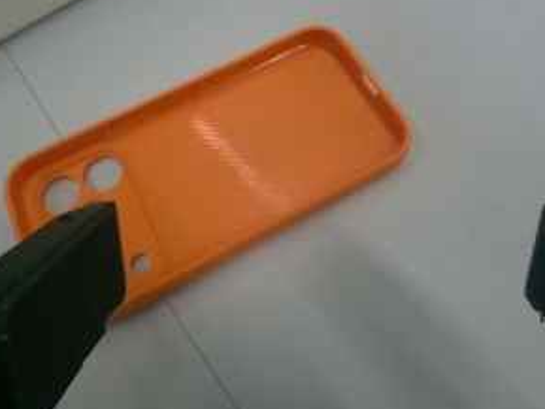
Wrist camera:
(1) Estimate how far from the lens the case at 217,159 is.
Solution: ~172 mm
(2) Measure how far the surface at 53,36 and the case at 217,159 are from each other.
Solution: ~111 mm
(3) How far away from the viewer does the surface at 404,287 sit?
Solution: ~149 mm
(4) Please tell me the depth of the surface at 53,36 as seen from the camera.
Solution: ~203 mm
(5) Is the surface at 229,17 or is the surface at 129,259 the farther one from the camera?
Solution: the surface at 229,17
